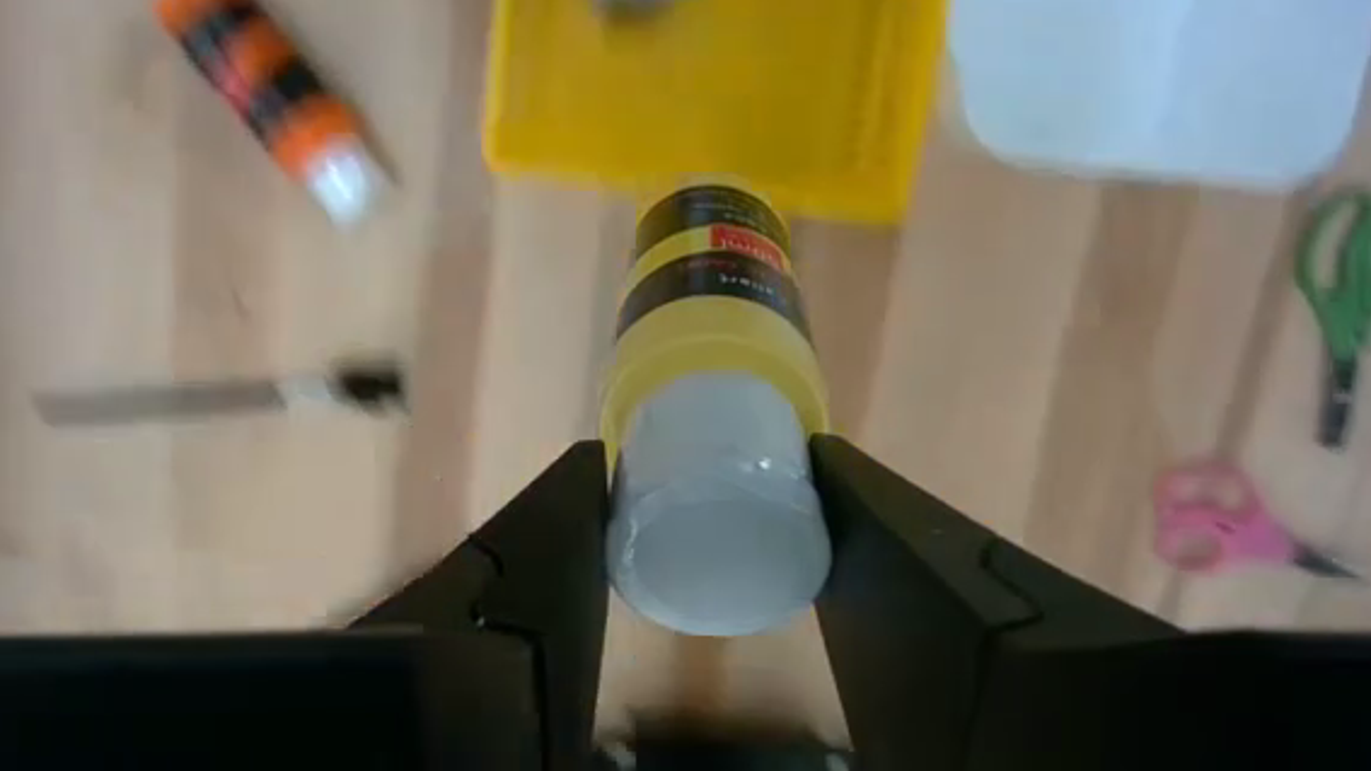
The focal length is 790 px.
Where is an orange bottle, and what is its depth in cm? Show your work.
Pixel: (240, 49)
Endpoints: (242, 116), (305, 63)
Size in pixels = sqrt((305 - 242)^2 + (116 - 63)^2) = 82 px
Real size: about 3.0 cm
Distance from the camera = focal length * real size / size in pixels = 790 * 3.0 / 82 = 28.9 cm
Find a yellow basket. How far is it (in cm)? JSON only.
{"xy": [762, 85], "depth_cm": 32.4}
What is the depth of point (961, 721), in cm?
6.2
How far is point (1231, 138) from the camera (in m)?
0.297
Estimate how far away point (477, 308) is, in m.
0.338
